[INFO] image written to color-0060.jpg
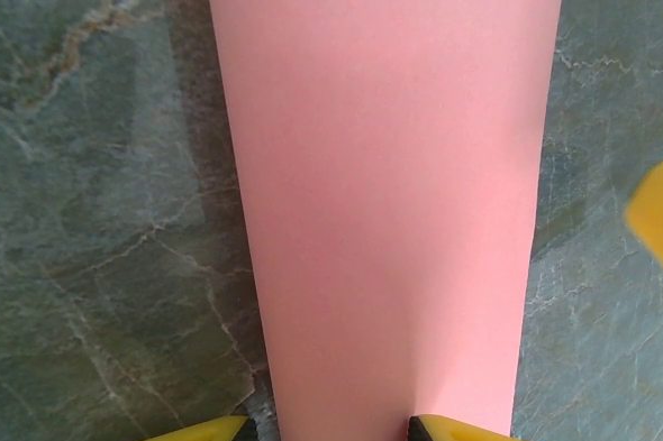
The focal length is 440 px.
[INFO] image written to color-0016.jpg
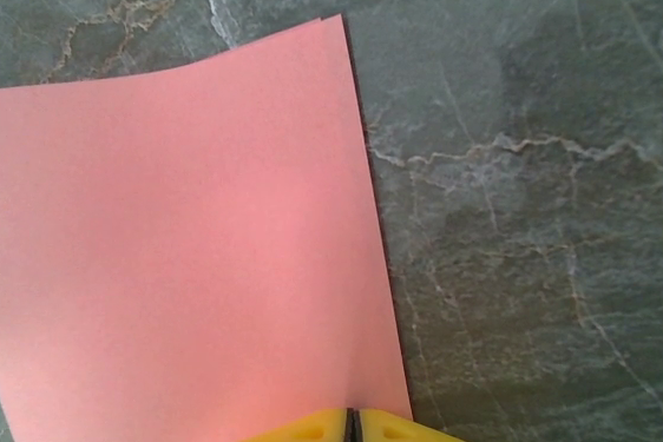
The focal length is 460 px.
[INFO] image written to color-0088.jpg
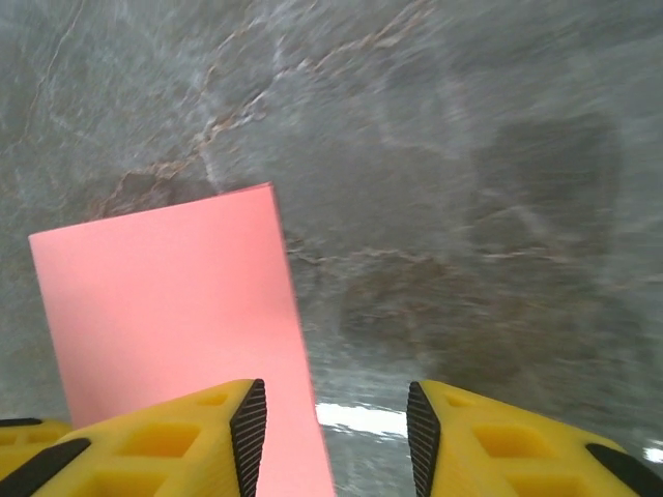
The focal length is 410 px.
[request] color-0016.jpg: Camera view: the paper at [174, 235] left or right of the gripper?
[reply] left
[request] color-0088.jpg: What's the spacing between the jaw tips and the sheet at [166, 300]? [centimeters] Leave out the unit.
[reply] 7.1
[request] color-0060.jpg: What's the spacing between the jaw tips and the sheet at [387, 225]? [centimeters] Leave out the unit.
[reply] 4.6
